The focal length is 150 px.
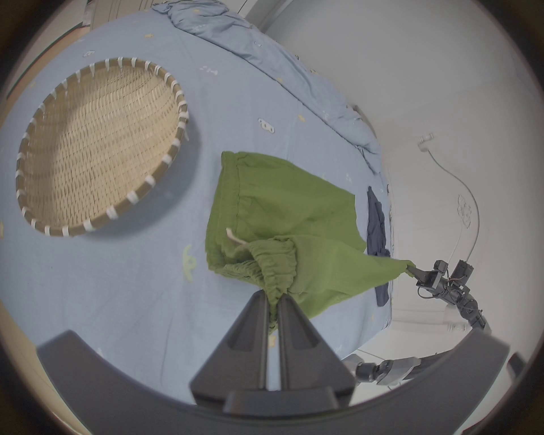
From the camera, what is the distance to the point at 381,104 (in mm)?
1087

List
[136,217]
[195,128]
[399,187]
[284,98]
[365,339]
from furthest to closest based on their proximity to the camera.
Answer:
[399,187] → [365,339] → [284,98] → [195,128] → [136,217]

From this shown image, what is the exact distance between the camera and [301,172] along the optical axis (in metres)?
0.358

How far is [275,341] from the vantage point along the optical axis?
0.244 metres

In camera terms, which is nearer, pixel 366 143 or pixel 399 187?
pixel 366 143

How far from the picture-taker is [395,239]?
0.857 meters

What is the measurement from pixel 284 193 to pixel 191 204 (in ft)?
0.587

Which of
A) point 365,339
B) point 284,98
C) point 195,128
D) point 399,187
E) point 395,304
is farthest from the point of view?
point 399,187

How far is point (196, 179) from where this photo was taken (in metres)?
0.223

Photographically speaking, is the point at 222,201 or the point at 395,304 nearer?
the point at 222,201

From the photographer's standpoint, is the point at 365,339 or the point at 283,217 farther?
the point at 365,339

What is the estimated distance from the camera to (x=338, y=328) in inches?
14.51

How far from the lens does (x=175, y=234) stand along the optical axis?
192 mm

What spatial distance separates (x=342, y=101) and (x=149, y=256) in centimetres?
103.5

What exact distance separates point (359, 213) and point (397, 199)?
71.3 centimetres

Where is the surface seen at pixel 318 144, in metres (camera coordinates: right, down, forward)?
(0.163, -0.257, 0.469)

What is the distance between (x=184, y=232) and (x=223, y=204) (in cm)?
7.4

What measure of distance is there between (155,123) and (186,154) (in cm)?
7.8

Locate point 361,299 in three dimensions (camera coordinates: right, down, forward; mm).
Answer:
(348, 320, 474)

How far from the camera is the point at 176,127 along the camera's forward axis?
0.179 m

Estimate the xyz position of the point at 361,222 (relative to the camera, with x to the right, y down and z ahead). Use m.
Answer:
(0.380, 0.021, 0.565)

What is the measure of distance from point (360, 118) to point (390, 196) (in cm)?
66.2

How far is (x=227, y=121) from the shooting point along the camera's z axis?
0.275 m
